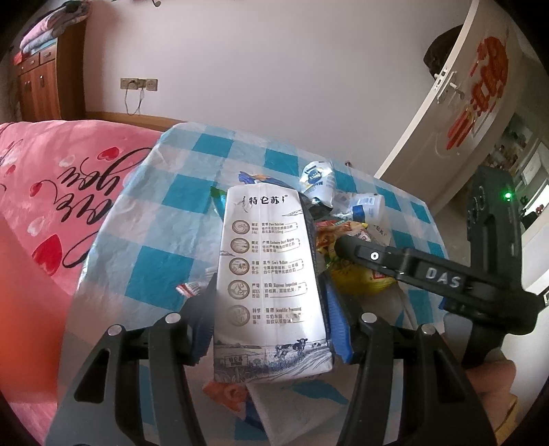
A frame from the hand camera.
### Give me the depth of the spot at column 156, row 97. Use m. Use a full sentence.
Relative to the camera, the spot at column 156, row 97 sits at a depth of 1.104 meters.

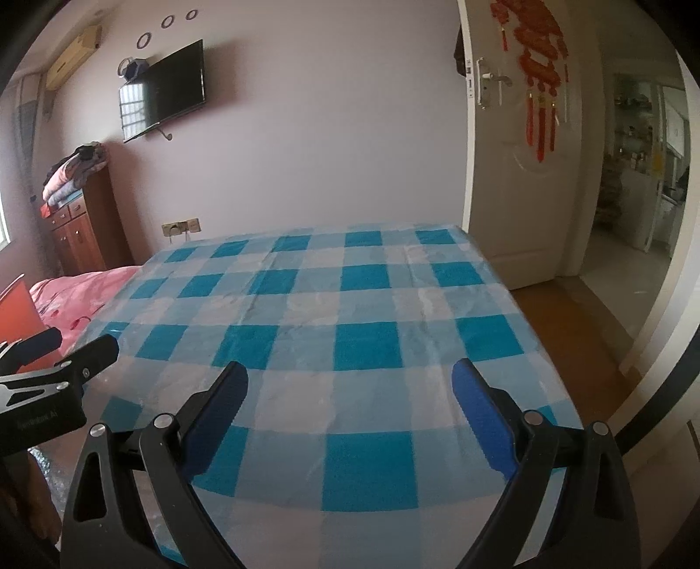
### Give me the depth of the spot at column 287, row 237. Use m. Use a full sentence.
Relative to the camera, the spot at column 287, row 237 sits at a depth of 0.433 meters.

